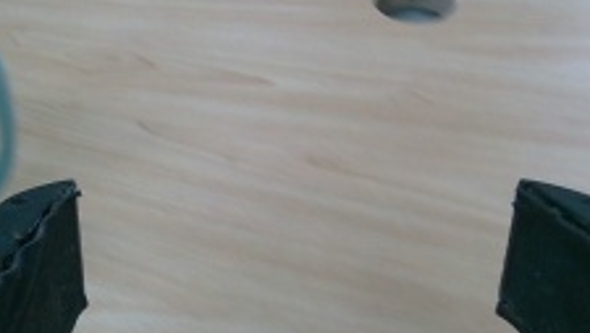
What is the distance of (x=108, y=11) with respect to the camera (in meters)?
0.374

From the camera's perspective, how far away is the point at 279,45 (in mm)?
339

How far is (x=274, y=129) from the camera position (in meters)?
0.286

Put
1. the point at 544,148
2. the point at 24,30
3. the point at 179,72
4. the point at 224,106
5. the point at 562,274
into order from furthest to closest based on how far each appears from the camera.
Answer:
the point at 24,30 → the point at 179,72 → the point at 224,106 → the point at 544,148 → the point at 562,274

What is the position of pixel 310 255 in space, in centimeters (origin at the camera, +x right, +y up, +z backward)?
(0.6, -3.6, -23.1)

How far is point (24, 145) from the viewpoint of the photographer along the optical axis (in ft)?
0.924

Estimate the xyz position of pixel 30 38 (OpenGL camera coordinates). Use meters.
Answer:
(-0.171, 0.083, -0.354)

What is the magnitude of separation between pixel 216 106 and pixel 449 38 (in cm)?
14.3

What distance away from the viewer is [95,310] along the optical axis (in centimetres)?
21.3

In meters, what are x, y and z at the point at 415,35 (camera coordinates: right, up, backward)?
(0.070, 0.077, -0.343)

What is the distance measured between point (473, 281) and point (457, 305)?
0.042 ft

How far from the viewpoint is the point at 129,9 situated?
1.236ft

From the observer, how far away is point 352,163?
268 millimetres

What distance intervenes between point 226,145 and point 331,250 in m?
0.080

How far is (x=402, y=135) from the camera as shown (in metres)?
0.282

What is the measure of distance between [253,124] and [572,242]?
21.8 cm

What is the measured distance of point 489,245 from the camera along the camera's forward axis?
0.234 m

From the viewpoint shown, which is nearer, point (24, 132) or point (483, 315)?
point (483, 315)

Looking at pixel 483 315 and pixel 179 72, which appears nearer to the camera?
pixel 483 315

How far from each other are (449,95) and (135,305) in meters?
0.188

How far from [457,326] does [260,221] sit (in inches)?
3.44

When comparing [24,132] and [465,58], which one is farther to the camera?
[465,58]

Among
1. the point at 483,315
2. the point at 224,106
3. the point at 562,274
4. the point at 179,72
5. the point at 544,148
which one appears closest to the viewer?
the point at 562,274
